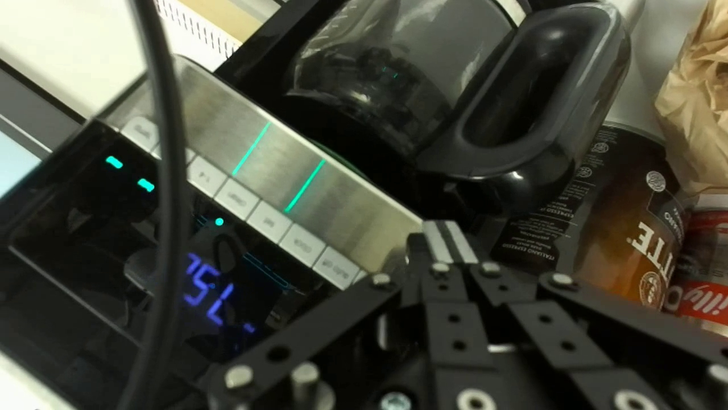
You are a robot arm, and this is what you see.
Estimate how far from the lens the spot at (506, 52) is. (Unit: mm) No need to be exact.
approx. 234 mm
How far back from the lens is the spot at (126, 69)? (Unit: mm) No need to be exact.
approx. 604 mm
I need to know which of the spot at (223, 91) and the spot at (637, 352) is farther from the camera.
the spot at (223, 91)
Now determine: the spot at (309, 170) or the spot at (619, 279), which is farther from the camera?
the spot at (619, 279)
What is the depth value of the spot at (131, 165)? (Unit: mm) No need to be exact.
approx. 169 mm
distance from the spot at (309, 170) to the spot at (506, 52)? (Unit: mm) No need to be exact.
approx. 137 mm
What's the straight distance from the spot at (126, 69) over to the spot at (637, 352)? (Unit: mm) No need to be exact.
approx. 690 mm
